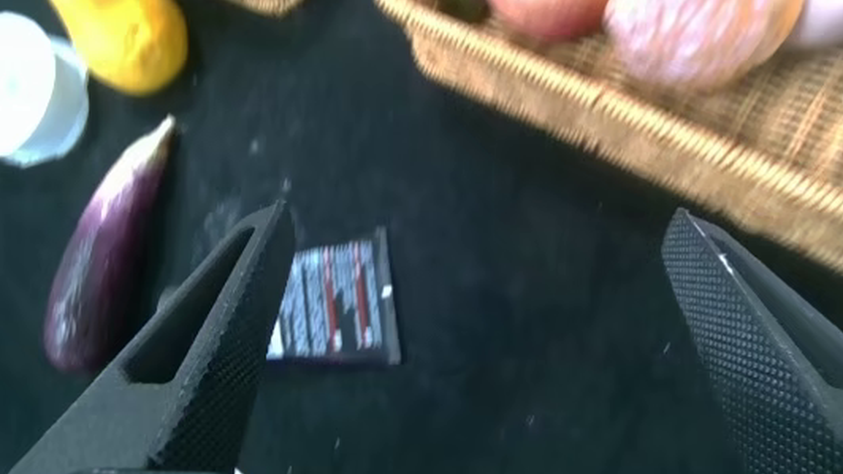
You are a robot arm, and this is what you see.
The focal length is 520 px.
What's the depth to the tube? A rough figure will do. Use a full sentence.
The camera depth at the tube is 0.29 m.
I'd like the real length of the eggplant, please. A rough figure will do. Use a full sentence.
Measured along its longest side, the eggplant is about 0.16 m.
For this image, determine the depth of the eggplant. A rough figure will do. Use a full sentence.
The image puts the eggplant at a depth of 0.32 m.
